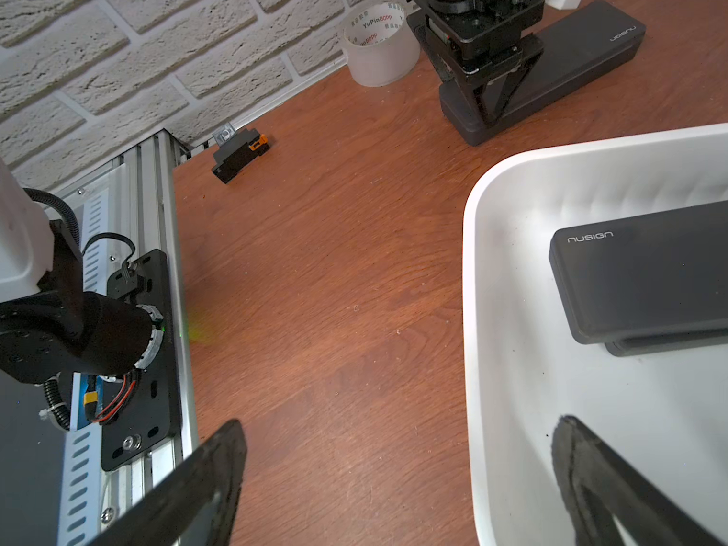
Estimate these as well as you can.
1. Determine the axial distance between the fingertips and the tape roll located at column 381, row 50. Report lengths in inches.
14.8in
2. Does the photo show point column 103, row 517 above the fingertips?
No
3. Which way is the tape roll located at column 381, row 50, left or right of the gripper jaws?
Left
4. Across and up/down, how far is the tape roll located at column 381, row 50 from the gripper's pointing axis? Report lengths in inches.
1.1in to the left, 4.7in up
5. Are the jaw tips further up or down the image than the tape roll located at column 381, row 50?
Down
